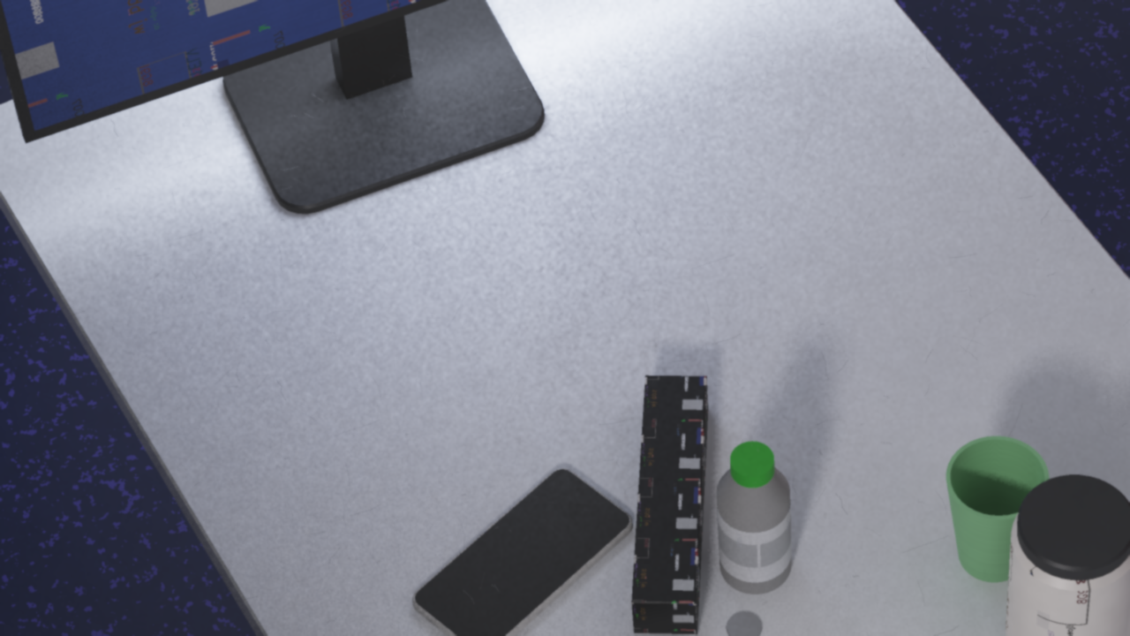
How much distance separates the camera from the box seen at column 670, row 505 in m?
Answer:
2.61
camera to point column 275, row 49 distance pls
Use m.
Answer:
2.81
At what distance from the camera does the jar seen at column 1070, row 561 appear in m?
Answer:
2.44
